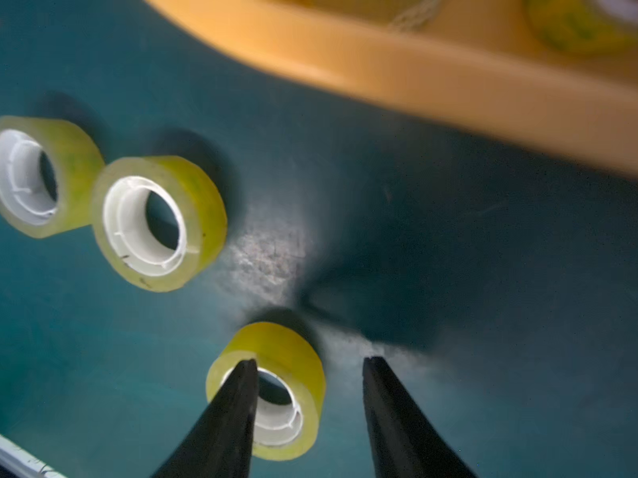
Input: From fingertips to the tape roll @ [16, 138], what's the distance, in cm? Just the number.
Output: 14.6
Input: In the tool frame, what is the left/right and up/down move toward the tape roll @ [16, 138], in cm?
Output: left: 11.7 and up: 7.1
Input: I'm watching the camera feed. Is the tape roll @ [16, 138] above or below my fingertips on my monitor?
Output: above
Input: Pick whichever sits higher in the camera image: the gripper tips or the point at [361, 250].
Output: the point at [361, 250]
